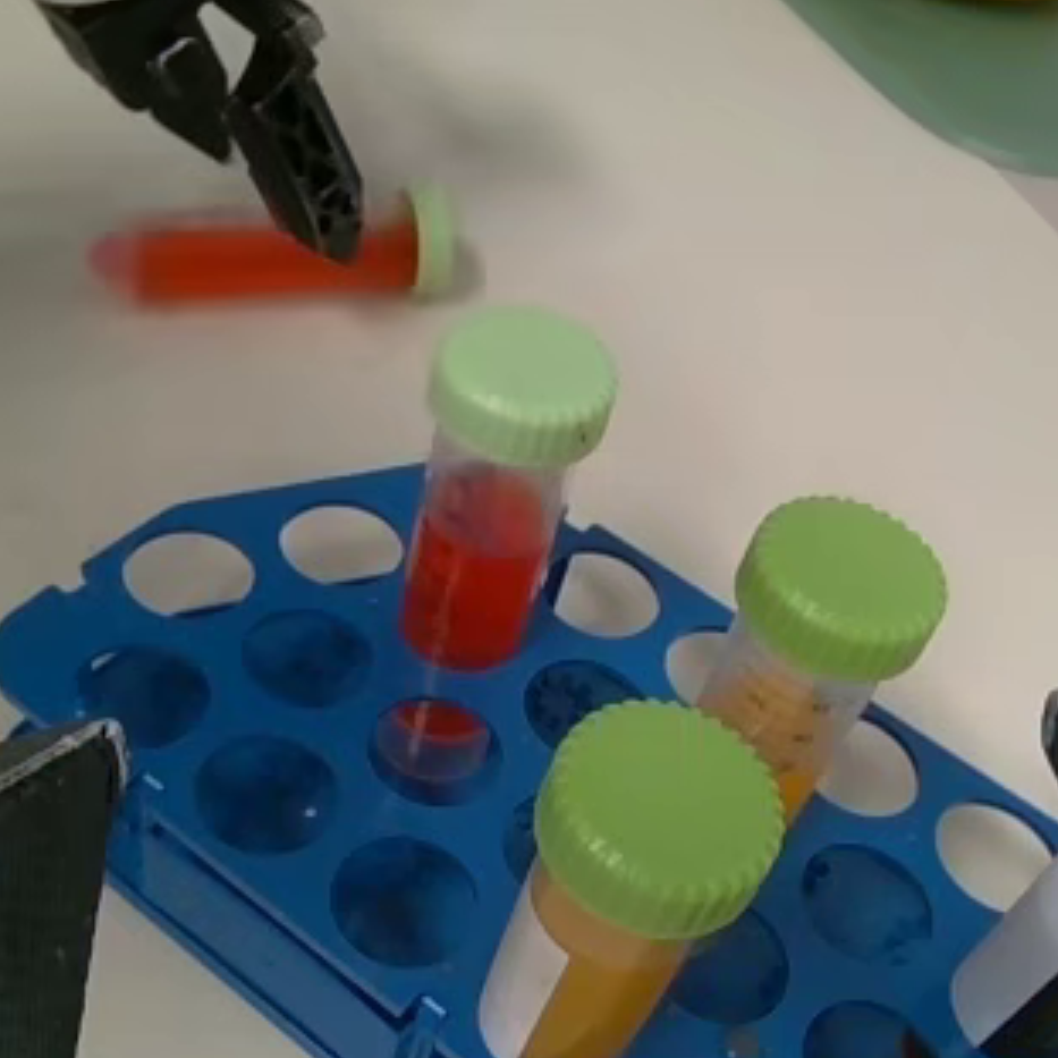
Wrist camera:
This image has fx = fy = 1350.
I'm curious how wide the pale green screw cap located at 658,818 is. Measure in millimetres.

33 millimeters.

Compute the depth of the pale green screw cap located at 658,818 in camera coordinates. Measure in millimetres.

185 millimeters.

